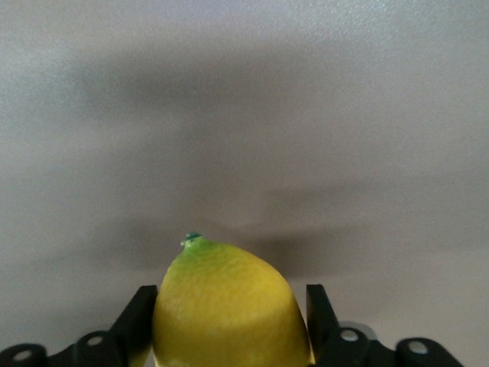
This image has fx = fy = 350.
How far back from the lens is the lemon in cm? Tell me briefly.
Close to 11.8 cm.
